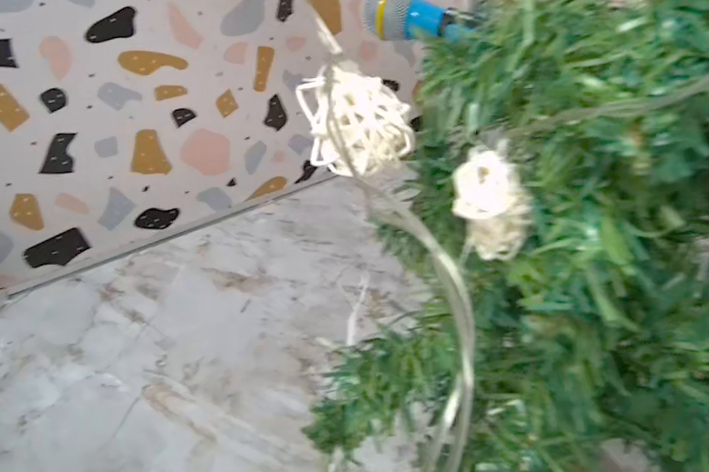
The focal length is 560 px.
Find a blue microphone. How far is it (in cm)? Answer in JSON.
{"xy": [398, 15], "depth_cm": 51.1}
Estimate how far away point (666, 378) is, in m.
0.210
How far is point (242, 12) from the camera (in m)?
0.605
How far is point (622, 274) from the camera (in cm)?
16.7
